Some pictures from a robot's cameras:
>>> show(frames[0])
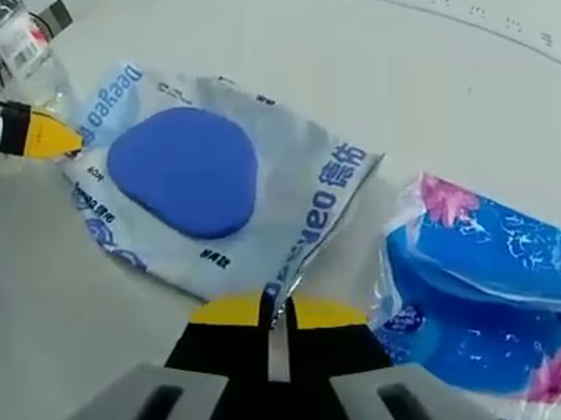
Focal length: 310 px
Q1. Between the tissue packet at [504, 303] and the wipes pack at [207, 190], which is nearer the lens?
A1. tissue packet

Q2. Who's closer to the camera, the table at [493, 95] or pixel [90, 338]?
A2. pixel [90, 338]

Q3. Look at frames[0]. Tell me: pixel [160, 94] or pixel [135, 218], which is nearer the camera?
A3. pixel [135, 218]

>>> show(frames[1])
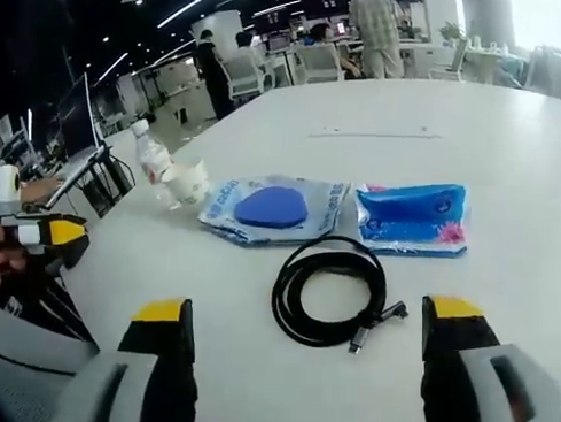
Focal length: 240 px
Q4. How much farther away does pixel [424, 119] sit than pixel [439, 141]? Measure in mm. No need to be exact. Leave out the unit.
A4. 90

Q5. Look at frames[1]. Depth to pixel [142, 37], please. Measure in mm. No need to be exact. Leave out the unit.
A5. 3636

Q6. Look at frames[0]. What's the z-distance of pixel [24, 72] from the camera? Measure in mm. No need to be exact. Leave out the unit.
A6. 204

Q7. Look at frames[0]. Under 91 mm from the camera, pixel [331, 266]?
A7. no

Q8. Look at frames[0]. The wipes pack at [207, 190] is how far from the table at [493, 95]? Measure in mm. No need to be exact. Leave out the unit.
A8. 200

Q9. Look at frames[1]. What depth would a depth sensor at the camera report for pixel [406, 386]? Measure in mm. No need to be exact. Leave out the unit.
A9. 131

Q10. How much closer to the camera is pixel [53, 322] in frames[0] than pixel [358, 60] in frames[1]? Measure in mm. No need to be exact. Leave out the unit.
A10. 2199

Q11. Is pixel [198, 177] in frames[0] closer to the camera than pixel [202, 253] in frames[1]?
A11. yes

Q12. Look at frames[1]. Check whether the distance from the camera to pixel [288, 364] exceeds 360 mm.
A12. no

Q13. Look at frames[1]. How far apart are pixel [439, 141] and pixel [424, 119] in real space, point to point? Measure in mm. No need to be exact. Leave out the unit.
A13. 128

